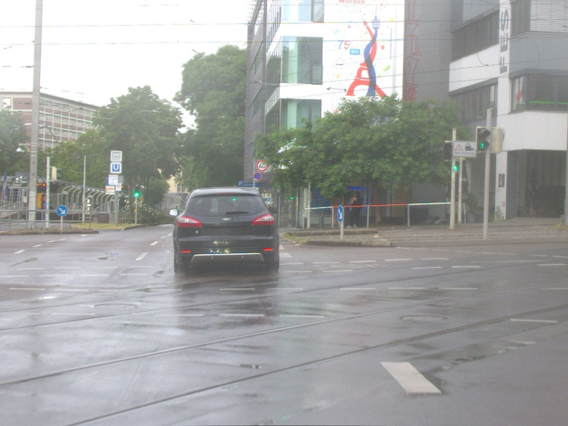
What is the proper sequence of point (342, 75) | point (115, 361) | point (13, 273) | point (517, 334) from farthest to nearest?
point (342, 75), point (13, 273), point (517, 334), point (115, 361)

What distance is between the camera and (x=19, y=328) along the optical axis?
13.0 metres

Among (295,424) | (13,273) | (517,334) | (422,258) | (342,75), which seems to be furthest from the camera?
(342,75)

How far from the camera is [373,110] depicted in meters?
58.1

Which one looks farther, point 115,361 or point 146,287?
point 146,287

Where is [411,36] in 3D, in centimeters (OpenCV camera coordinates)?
(638, -877, 6094)

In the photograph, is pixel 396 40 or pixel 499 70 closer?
pixel 499 70

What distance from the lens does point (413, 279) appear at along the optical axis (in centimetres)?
1919

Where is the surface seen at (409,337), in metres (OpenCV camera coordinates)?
(1.28, 1.26, 12.37)

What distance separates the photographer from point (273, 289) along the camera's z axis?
64.5 ft

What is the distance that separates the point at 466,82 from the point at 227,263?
4060 cm

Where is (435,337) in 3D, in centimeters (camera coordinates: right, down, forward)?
(153, 126, 1234)

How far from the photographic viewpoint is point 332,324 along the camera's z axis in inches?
521

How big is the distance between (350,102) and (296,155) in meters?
3.75

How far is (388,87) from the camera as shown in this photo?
60.9 m

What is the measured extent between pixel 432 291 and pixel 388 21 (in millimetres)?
45065

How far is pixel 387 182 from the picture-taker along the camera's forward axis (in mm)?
56196

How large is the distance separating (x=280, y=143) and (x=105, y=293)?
38892 millimetres

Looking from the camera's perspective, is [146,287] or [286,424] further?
[146,287]

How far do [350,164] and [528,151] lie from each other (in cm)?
758

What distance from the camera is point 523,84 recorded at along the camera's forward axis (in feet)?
166

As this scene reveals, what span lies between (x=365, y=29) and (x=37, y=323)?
49.2 meters

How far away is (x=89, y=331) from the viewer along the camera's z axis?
1275 centimetres
